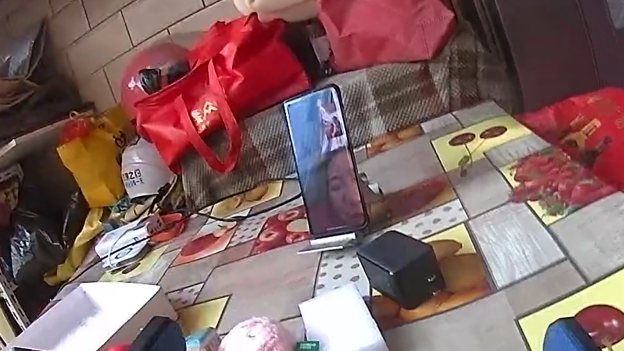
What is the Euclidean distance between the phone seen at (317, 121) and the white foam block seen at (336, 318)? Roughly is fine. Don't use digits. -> Twenty-three centimetres.
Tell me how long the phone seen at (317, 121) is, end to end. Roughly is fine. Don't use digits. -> Sixteen centimetres.
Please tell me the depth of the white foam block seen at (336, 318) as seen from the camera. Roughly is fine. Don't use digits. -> Thirty centimetres.
